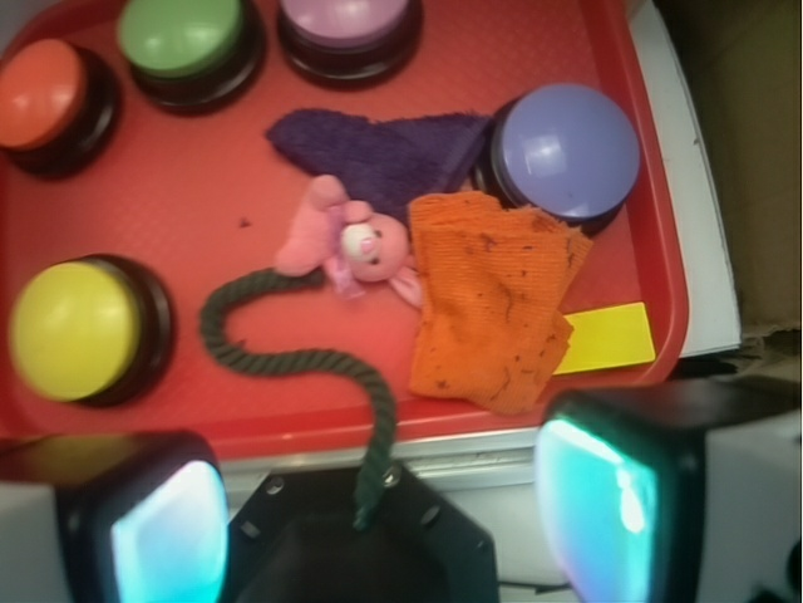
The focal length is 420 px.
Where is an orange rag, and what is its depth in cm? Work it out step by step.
Position in the image: (497, 269)
Edges: (461, 397), (504, 210)
Span in pixels = sqrt((504 - 461)^2 + (397 - 210)^2) = 192 px
True span ≈ 9.5 cm
Depth = focal length * true span / span in pixels = 420 * 9.5 / 192 = 20.8 cm
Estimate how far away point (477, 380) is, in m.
0.21
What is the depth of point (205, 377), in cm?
23.8
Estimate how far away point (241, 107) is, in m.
0.25
